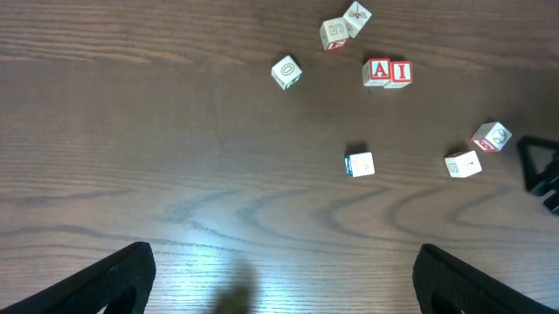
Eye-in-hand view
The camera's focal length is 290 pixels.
### If a cloth is pulled across the picture starting from the right edge, which gets covered first: the block seen at (286, 71) or the cube seen at (492, 136)?
the cube

### Which way, left or right in the camera's view, would the cube seen at (492, 136) move if kicked on the side turned away from the block seen at (286, 71)?
left

